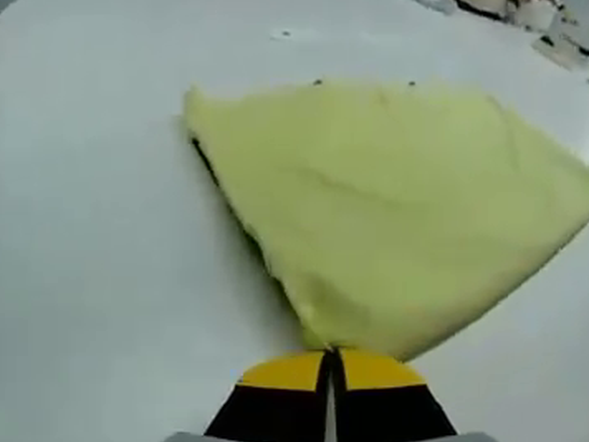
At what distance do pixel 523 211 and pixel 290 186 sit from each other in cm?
17.1

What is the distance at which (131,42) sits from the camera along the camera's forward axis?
0.327 meters

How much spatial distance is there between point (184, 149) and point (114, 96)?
3.90 inches

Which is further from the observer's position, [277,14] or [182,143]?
[277,14]

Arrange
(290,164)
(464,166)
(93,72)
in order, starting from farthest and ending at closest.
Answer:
1. (93,72)
2. (464,166)
3. (290,164)

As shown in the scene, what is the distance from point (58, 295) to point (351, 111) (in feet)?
0.768

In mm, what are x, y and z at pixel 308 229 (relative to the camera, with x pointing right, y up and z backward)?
(7, -4, -166)

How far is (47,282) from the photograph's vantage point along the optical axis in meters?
0.133

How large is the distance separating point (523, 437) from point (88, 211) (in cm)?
24.1

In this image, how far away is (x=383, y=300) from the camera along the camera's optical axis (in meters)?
0.143

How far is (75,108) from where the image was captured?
0.226 meters

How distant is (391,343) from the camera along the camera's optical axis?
13.3cm

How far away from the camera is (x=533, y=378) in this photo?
0.133m

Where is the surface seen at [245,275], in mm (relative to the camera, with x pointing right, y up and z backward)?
(-22, -25, -158)

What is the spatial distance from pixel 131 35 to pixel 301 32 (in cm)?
22.2

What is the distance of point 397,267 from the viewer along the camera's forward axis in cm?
15.8

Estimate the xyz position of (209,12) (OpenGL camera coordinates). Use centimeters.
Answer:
(-13.2, 29.9, -43.6)

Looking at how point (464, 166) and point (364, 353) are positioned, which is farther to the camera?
point (464, 166)

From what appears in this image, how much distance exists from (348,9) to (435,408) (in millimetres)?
695

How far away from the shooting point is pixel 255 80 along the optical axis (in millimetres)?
294

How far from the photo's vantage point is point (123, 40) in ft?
1.079

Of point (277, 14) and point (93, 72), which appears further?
point (277, 14)

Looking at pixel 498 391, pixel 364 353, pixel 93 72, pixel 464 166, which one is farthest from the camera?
pixel 93 72
